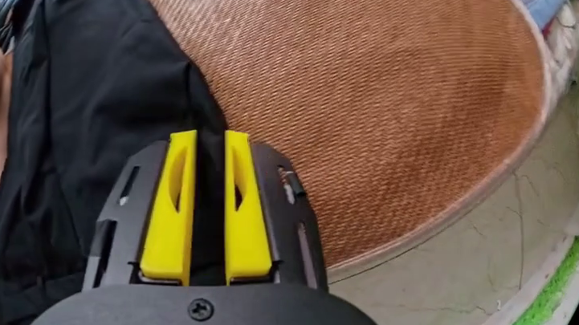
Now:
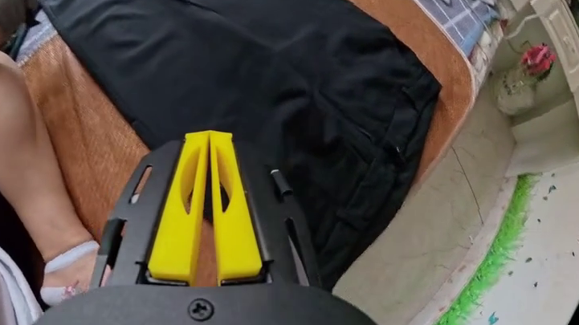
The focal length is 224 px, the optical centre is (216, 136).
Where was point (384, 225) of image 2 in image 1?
hidden
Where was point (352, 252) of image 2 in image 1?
hidden
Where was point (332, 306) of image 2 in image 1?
on the gripper
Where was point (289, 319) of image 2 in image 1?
on the gripper
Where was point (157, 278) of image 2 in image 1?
on the gripper
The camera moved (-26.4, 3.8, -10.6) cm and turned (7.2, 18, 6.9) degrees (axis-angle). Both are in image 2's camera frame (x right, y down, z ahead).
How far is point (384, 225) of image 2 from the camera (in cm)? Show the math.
Same point in image 1: hidden, so can't triangulate
Estimated depth: about 26.7 cm
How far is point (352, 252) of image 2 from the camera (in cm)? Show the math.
Same point in image 1: hidden, so can't triangulate
Estimated depth: about 26.2 cm
